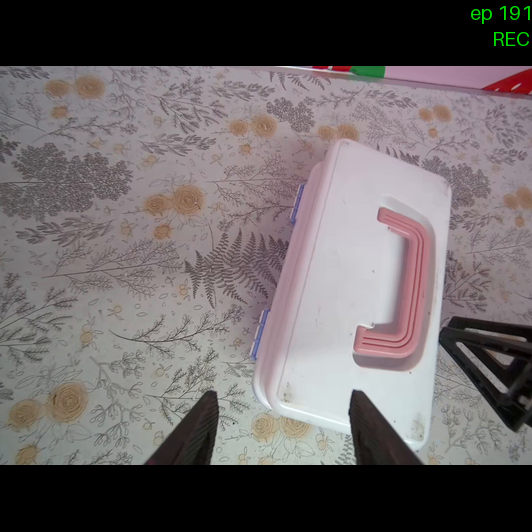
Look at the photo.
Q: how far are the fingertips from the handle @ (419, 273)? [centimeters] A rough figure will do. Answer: 18 cm
